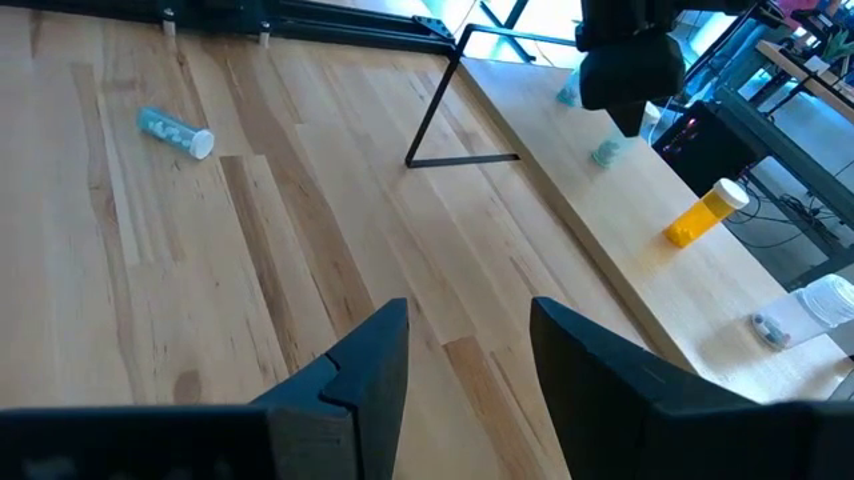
If crop_x is updated from the light blue bottle at (191, 139)'s center x to the white cap at (727, 188)'s center x, does the crop move toward the left or right? Format: JSON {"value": "right"}
Starting above the white cap at (727, 188), does the gripper need to move left in the image to reach the light blue bottle at (191, 139)? Format: JSON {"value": "yes"}
